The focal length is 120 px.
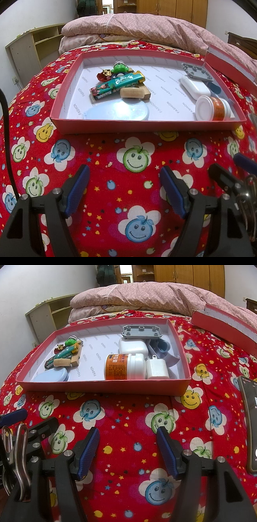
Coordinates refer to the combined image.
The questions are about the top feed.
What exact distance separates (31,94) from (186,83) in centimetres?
28.9

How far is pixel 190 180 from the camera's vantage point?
11.1 cm

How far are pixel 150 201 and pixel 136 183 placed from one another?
0.023 metres

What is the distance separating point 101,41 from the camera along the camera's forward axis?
549mm

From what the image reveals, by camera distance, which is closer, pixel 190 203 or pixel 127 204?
pixel 190 203

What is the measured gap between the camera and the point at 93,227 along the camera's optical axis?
84mm

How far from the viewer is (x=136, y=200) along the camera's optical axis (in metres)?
0.101

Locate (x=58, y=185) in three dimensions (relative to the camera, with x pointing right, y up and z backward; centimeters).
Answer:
(-7.5, -6.0, -10.3)

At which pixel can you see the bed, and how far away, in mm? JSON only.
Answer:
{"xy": [109, 158], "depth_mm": 123}

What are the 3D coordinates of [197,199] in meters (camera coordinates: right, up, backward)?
(0.047, -0.046, -0.061)

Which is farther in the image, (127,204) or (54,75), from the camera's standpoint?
(54,75)

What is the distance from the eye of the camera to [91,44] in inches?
21.71

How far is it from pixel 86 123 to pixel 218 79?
26.2 centimetres

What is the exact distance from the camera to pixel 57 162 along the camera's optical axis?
0.116 m

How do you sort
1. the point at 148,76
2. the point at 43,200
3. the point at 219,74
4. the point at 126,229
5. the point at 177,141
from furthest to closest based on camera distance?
the point at 219,74, the point at 148,76, the point at 177,141, the point at 126,229, the point at 43,200

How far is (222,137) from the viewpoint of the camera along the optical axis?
0.144m

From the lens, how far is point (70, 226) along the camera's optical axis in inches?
3.19

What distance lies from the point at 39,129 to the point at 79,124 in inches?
3.15
